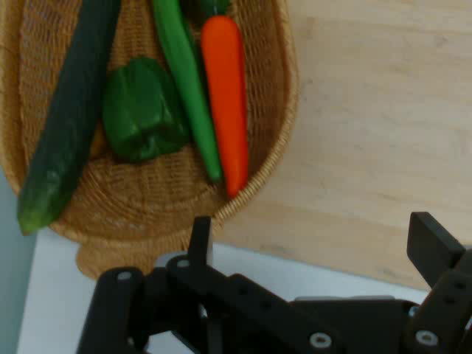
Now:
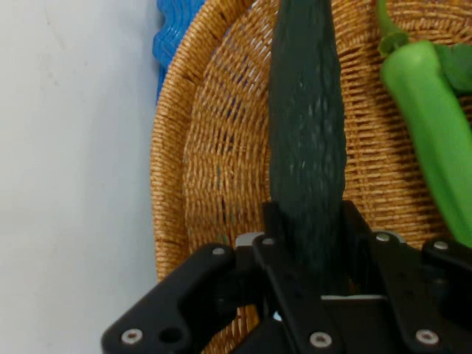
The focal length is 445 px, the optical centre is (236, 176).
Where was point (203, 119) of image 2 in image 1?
out of view
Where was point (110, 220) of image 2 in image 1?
out of view
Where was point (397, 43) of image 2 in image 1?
out of view
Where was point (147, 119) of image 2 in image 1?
hidden
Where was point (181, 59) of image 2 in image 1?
out of view
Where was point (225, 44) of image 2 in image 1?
out of view
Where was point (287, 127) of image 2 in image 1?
out of view
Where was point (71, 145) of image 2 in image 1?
out of view
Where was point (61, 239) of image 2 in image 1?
out of view
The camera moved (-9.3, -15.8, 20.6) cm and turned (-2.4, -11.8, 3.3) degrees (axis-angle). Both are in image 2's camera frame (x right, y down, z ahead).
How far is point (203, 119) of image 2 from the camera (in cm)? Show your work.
Same point in image 1: out of view, so can't triangulate
Depth ≈ 27.0 cm
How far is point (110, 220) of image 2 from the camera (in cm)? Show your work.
Same point in image 1: out of view, so can't triangulate
Depth ≈ 40.0 cm
